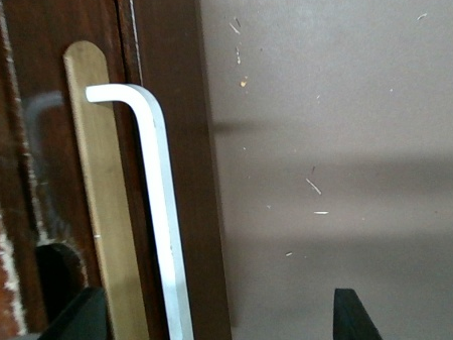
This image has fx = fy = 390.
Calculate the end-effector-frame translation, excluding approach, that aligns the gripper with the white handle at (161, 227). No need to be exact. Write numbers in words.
left by three centimetres, up by two centimetres
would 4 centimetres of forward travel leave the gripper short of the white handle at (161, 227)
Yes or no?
no
